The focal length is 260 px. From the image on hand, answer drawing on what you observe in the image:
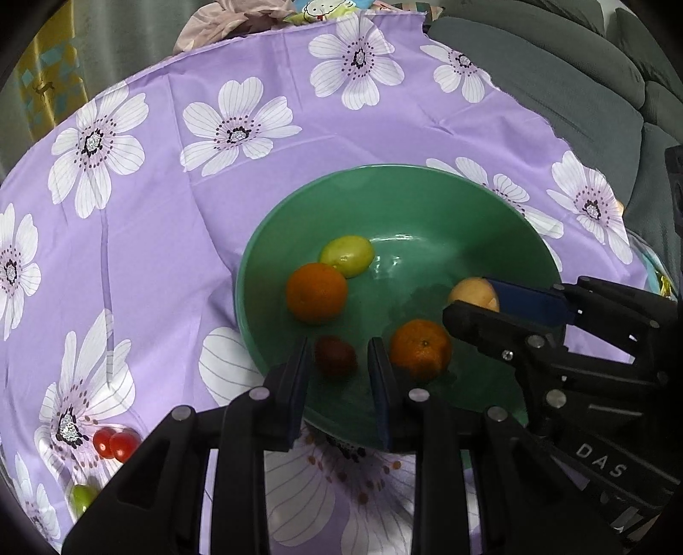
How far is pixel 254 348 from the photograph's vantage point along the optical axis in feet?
0.399

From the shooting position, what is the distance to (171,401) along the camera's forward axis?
0.149 metres

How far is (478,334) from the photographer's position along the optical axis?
109mm

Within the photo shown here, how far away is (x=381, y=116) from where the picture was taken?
0.463m

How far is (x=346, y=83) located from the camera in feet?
1.468

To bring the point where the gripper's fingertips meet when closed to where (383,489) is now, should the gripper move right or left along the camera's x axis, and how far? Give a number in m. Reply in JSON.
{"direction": "right", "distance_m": 0.025}

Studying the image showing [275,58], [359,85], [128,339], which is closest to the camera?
[128,339]

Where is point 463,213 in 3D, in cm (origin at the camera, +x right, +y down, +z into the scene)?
(10.1, -5.5, 19.7)

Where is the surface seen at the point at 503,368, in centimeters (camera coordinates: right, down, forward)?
(11.1, 6.1, 14.8)

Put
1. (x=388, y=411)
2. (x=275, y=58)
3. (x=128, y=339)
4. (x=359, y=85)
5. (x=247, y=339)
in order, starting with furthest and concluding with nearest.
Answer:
1. (x=359, y=85)
2. (x=275, y=58)
3. (x=128, y=339)
4. (x=247, y=339)
5. (x=388, y=411)

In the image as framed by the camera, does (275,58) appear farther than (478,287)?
Yes

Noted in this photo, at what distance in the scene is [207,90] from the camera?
1.134 feet

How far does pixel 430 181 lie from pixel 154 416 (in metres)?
0.293

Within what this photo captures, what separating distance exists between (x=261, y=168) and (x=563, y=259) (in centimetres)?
42.6

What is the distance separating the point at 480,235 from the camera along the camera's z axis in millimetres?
196

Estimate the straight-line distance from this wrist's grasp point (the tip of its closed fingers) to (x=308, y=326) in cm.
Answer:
5.5

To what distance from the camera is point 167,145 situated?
33.8cm

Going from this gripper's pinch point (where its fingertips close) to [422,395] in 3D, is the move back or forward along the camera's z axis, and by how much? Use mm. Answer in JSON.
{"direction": "back", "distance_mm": 55}

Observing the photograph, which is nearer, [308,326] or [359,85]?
[308,326]

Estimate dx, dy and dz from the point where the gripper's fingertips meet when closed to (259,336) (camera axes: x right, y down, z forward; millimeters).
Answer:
(-45, -3, 6)

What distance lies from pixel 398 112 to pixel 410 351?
0.530m

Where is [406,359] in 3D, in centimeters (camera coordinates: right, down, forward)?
(3.7, 4.6, 14.3)

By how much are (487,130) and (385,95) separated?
0.774 ft

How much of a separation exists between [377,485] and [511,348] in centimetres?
10.7

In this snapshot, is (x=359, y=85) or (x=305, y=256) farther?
(x=359, y=85)

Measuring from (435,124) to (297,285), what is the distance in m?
0.500

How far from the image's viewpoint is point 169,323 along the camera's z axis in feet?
0.575
